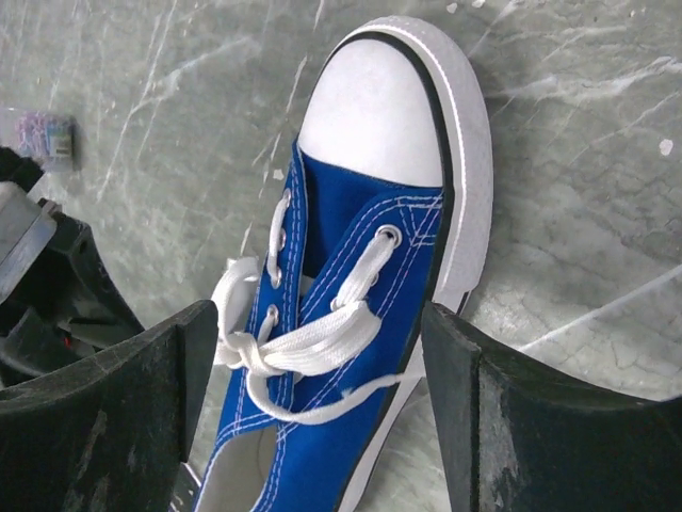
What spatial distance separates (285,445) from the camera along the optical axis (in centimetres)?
19.8

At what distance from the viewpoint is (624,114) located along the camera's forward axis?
0.487 ft

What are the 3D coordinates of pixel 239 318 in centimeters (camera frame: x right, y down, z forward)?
(-4.4, 2.7, 19.9)

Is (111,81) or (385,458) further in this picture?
(111,81)

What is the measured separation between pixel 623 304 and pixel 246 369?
0.472 ft

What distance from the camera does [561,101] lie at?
160 mm

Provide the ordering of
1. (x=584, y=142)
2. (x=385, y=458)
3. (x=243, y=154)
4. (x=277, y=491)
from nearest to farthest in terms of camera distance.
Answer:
(x=584, y=142), (x=277, y=491), (x=385, y=458), (x=243, y=154)

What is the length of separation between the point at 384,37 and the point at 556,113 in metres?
0.066

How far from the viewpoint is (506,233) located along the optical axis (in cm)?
17.9

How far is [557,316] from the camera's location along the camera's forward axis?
0.560 feet

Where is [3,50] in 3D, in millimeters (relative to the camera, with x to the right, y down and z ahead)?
(-402, -244, 539)

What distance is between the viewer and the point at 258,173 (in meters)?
0.268

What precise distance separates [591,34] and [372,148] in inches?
3.17

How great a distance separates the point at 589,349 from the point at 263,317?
12.7 centimetres

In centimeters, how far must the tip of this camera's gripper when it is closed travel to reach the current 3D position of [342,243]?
3.4

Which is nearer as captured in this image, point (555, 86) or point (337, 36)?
point (555, 86)

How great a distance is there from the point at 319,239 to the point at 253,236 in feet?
0.340

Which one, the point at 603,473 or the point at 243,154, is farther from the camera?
the point at 243,154

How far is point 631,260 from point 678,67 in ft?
0.197

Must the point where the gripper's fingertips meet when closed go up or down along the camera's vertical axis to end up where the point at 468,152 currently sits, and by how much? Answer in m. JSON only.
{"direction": "up", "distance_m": 0.053}

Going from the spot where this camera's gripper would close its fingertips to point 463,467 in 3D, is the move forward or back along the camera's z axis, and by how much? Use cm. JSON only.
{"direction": "back", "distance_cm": 4.8}

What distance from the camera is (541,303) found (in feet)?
0.570

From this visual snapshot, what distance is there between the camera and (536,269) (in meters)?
0.173

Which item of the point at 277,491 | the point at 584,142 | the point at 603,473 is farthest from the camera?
the point at 277,491

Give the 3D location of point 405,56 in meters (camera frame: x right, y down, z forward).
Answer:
(0.022, -0.067, 0.154)

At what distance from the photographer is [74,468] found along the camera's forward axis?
68 mm

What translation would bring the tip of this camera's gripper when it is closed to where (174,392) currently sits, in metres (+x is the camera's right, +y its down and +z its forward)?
(-0.033, 0.014, -0.039)
